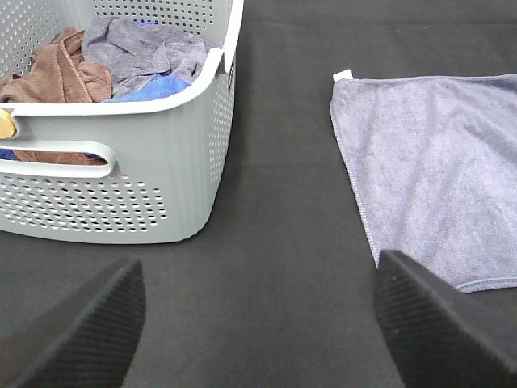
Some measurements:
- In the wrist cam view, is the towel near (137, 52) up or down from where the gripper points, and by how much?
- Up by 1.6 inches
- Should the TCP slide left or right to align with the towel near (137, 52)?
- Left
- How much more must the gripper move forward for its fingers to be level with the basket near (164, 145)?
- 6.7 inches
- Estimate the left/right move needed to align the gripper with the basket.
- Left by 2.5 inches
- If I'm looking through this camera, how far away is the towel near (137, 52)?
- 19.1 inches
